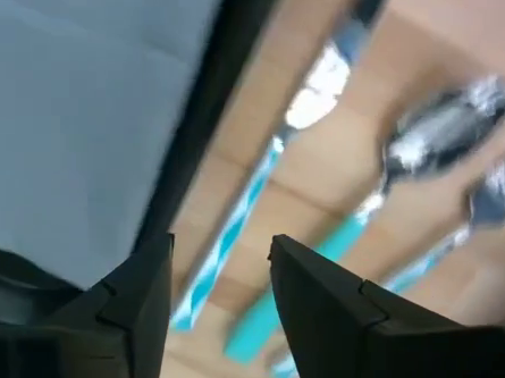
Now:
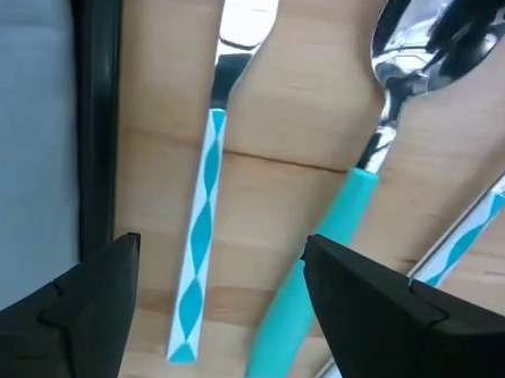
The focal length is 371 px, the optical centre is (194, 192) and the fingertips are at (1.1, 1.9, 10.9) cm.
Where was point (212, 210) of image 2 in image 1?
[245, 220]
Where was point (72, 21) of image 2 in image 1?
[201, 60]
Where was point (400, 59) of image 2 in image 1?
[402, 153]
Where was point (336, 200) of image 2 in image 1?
[332, 235]
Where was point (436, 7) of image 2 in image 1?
[435, 128]
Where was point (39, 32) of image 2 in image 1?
[173, 59]
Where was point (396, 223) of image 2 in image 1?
[363, 261]
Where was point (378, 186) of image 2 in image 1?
[363, 234]
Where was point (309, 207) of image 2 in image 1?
[309, 235]
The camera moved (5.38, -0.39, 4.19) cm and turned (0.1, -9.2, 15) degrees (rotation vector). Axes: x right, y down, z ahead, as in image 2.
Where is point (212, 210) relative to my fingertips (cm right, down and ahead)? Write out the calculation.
In image 1: (245, 220)
Lens distortion: small
Corrected for the turn = (245, 220) rotated by (-0.1, 9.2, -15) degrees = (313, 199)
Disparity in x = 313 - 212 = 101 px
Pixels from centre = 313 - 194 = 119 px
Depth = (focal length * move right - pixels from centre * move ahead) / disparity = (371 * 5.38 - 119 * 4.19) / 101 = (1995.98 - 498.61) / 101 = 1497.37 / 101 = 14.8 cm
Right of the camera = (x - centre x) * depth / focal length = (212 - 194) * 14.8 / 371 = 0.7 cm
Down from the camera = (y - centre y) * depth / focal length = (210 - 192) * 14.8 / 371 = 0.7 cm
Offset = (right, down, depth) - fingertips = (0.7, 0.7, 14.8) - (1.1, 1.9, 10.9) = (-0.4, -1.2, 3.9) cm
Between the fingers? no
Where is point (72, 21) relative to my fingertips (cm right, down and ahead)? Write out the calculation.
In image 1: (201, 60)
Lens distortion: small
Corrected for the turn = (201, 60) rotated by (-0.1, 9.2, -15) degrees = (226, 55)
Disparity in x = 226 - 72 = 154 px
Pixels from centre = 226 - 194 = 32 px
Depth = (focal length * move right - pixels from centre * move ahead) / disparity = (371 * 5.38 - 32 * 4.19) / 154 = (1995.98 - 134.08) / 154 = 1861.9 / 154 = 12.1 cm
Right of the camera = (x - centre x) * depth / focal length = (72 - 194) * 12.1 / 371 = -4.0 cm
Down from the camera = (y - centre y) * depth / focal length = (21 - 192) * 12.1 / 371 = -5.6 cm
Offset = (right, down, depth) - fingertips = (-4.0, -5.6, 12.1) - (1.1, 1.9, 10.9) = (-5.1, -7.5, 1.2) cm
Between the fingers? no
